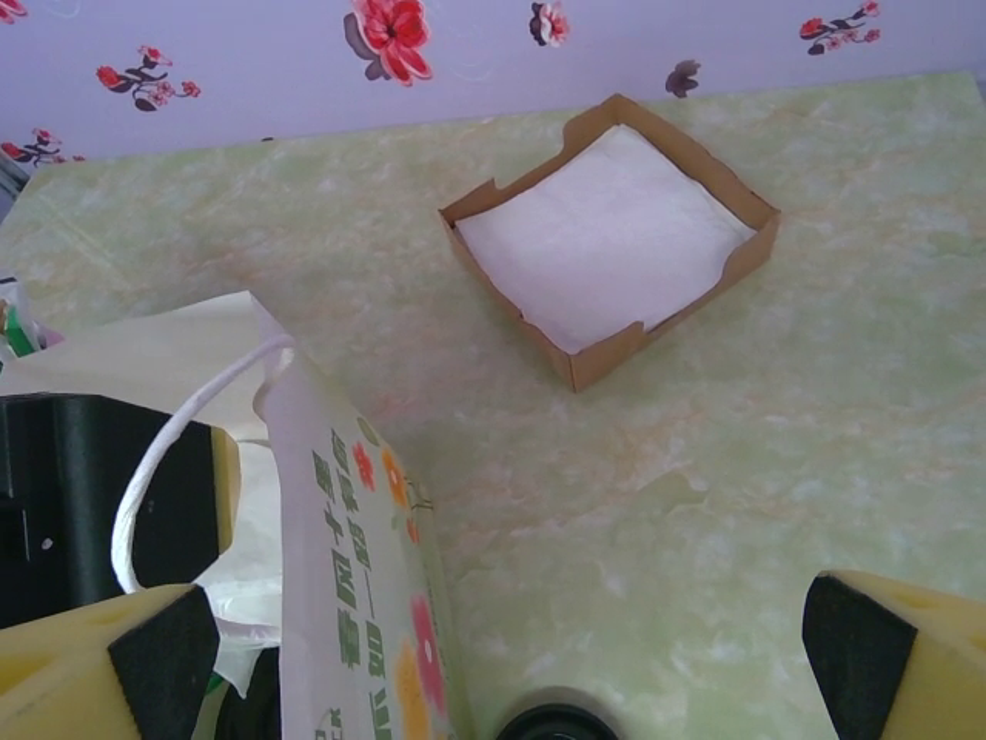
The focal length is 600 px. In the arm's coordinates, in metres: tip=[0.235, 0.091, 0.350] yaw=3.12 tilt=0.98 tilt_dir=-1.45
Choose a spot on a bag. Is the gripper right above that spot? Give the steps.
Bag: at (364, 625)
Where the gripper would land: (624, 693)
Gap right in the picture ≈ -0.088 m
Gap up in the picture ≈ 0.019 m
Picture right, in the arm's axes = (cos(yaw), sin(yaw)) = (cos(3.12), sin(3.12)) = (-1.000, 0.022)
Picture up, in the arm's axes = (-sin(yaw), cos(yaw)) = (-0.022, -1.000)
Move = gap right · picture right + gap up · picture up = -0.088 · (-1.000, 0.022) + 0.019 · (-0.022, -1.000) = (0.088, -0.021) m
Goal = tip + move = (0.235, 0.091) + (0.088, -0.021) = (0.323, 0.070) m
Length of the move = √(0.088² + (-0.021)²) = 0.090 m
Lined up (within 0.02 m)? 0.090 ≥ 0.02, so no
